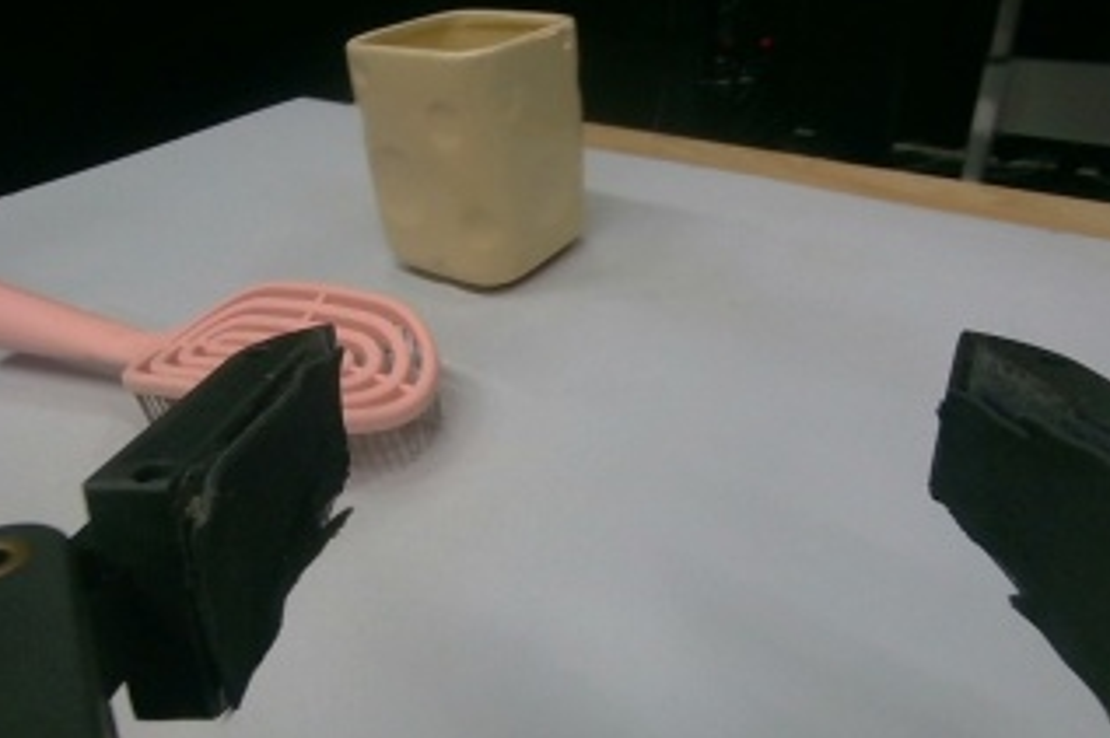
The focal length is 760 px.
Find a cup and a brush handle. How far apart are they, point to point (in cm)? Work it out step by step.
Cup: pixel (463, 75), depth: about 30.0 cm
Brush handle: pixel (8, 320), depth: about 30.7 cm
Gap across the image: about 21.0 cm
Depth gap = 30.7 - 30.0 = 0.7 cm
Straight-line distance = sqrt(gap across the image^2 + depth gap^2) = sqrt(21.0^2 + 0.7^2) = 21.0 cm
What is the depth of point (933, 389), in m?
0.28
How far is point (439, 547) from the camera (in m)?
0.23
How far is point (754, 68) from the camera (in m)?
1.91
